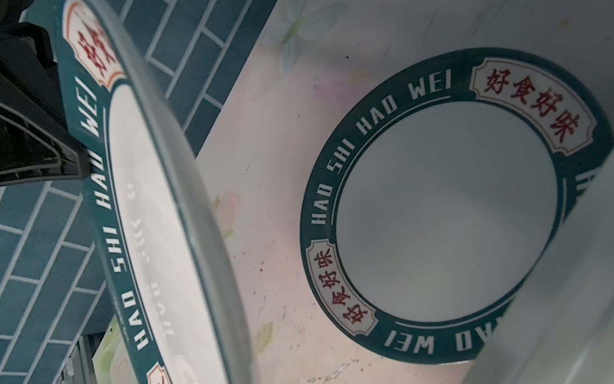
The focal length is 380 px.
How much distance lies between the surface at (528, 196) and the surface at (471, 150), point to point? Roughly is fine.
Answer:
4 cm
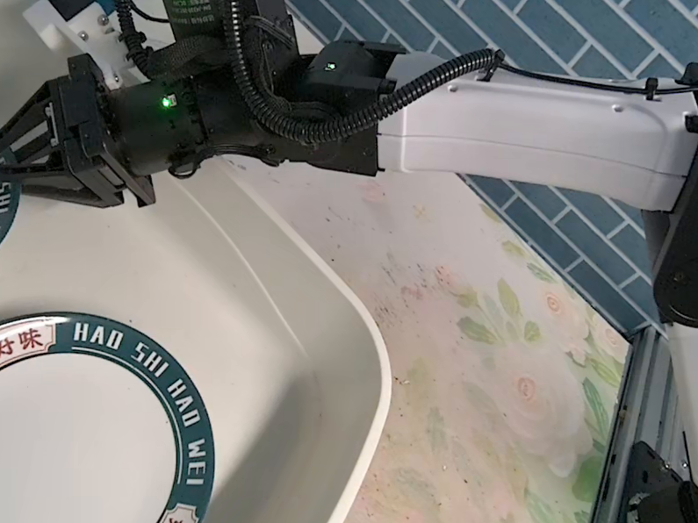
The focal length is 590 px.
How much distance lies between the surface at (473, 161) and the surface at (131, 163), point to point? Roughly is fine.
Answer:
22 cm
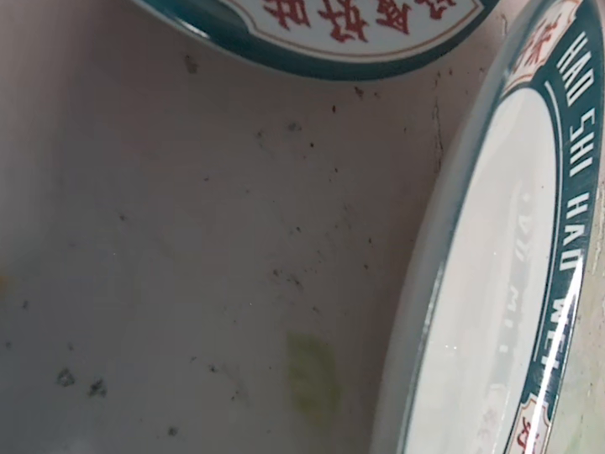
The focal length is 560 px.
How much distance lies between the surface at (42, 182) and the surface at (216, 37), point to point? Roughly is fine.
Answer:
4 cm
